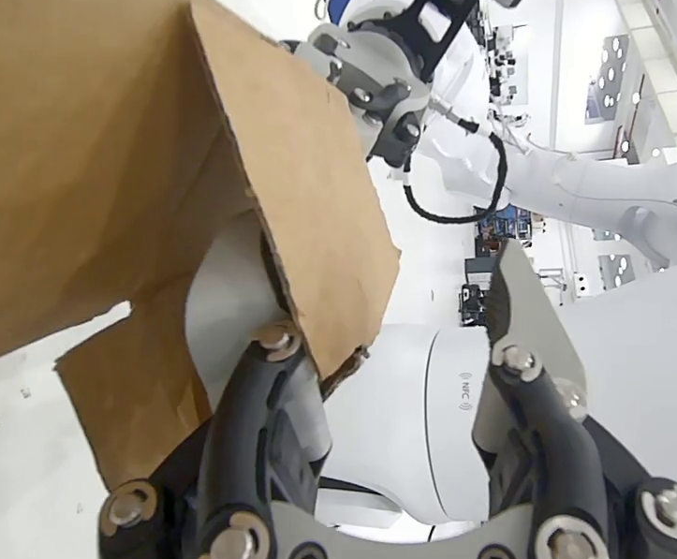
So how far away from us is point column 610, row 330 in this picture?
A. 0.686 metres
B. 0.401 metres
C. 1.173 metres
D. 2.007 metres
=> B. 0.401 metres
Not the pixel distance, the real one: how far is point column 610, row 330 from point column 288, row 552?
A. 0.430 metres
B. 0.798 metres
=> A. 0.430 metres
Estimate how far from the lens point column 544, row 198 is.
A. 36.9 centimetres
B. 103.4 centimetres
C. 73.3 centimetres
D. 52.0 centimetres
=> D. 52.0 centimetres
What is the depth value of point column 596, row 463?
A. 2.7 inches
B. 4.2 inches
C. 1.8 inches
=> A. 2.7 inches
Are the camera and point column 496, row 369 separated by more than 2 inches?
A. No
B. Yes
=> B. Yes
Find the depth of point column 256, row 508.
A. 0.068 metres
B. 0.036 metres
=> A. 0.068 metres
